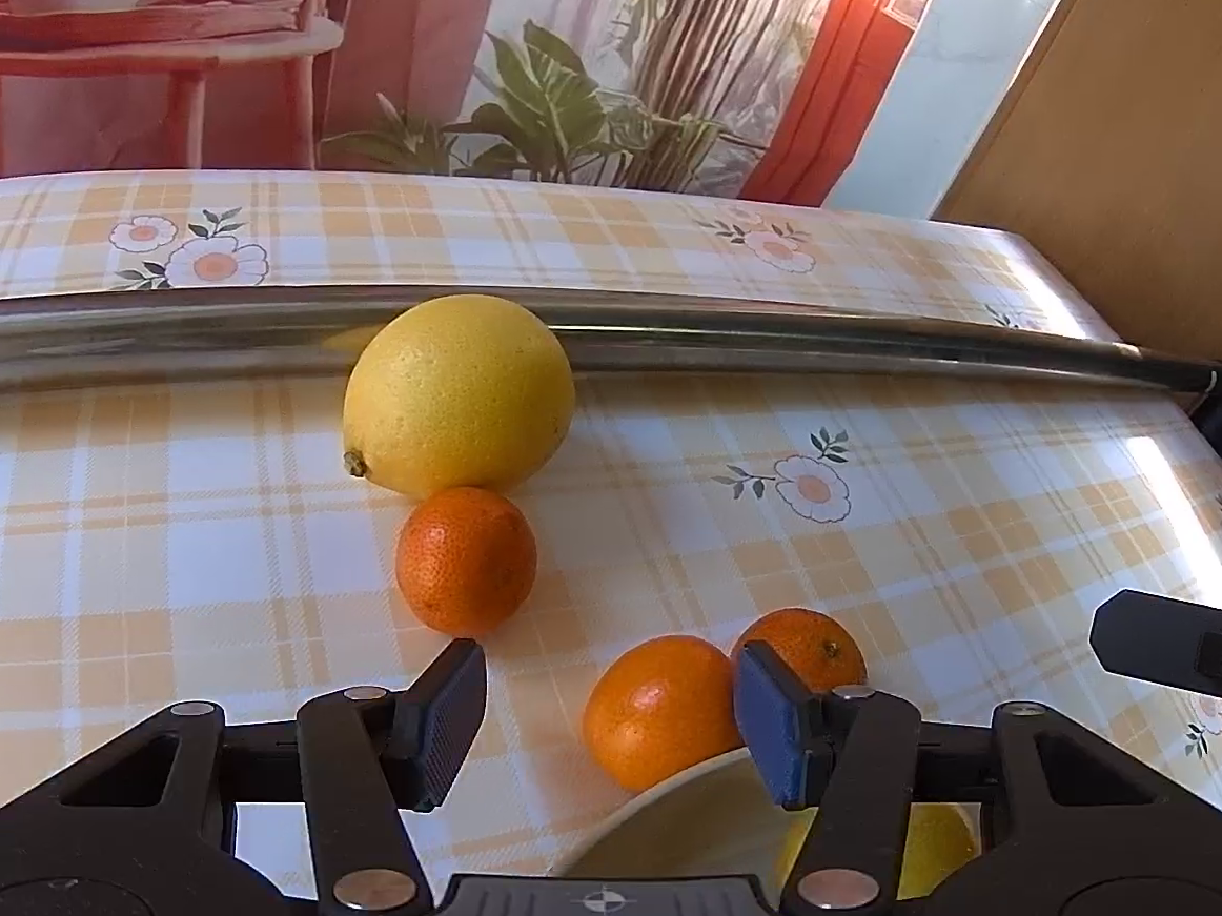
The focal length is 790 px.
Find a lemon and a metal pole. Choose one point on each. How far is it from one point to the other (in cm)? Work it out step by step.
Lemon: at (460, 393), depth ≈ 18.5 cm
Metal pole: at (231, 331), depth ≈ 20.7 cm
Gap across the image ≈ 7.6 cm
Depth gap = 20.7 − 18.5 = 2.2 cm
Total distance = √(gap across the image² + depth gap²) = √(7.6² + 2.2²) = 7.9 cm
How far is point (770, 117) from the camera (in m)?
0.66
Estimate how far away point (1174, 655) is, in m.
0.13
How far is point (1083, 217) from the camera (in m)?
0.56
